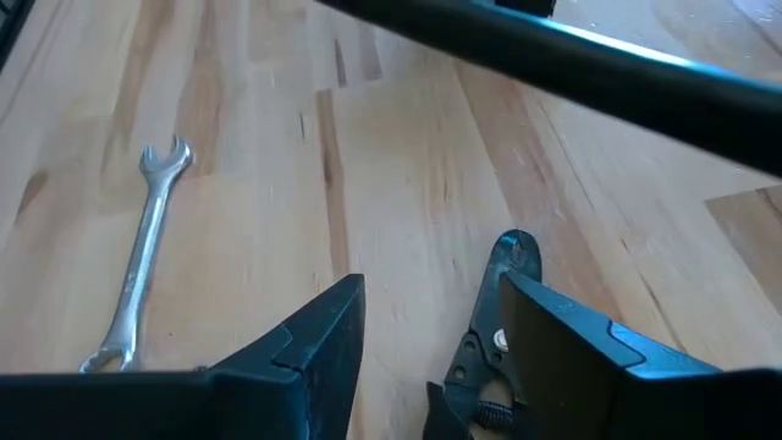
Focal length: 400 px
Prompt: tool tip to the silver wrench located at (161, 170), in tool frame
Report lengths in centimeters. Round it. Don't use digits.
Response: left: fifteen centimetres, up: zero centimetres and forward: twelve centimetres

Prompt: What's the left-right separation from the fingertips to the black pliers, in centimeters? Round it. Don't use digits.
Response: right: two centimetres

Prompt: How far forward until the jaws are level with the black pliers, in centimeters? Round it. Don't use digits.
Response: three centimetres

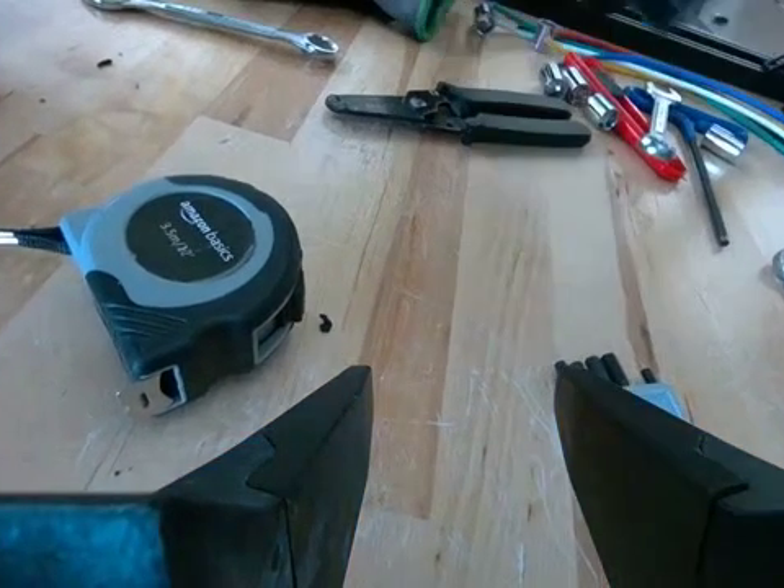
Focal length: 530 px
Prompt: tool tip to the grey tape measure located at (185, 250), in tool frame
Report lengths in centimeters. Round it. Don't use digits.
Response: left: eight centimetres, up: two centimetres and forward: four centimetres

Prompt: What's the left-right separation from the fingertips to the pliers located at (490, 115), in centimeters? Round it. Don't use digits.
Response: right: three centimetres

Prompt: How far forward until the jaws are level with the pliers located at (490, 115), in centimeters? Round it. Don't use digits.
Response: twenty-two centimetres

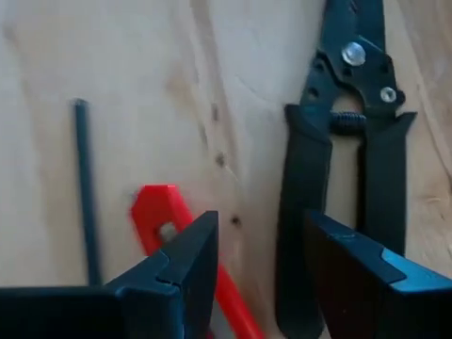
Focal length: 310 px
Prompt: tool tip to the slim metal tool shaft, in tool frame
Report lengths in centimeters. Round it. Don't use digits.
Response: left: eight centimetres, up: three centimetres and forward: five centimetres

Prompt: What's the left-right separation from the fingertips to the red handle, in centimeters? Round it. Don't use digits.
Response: left: four centimetres

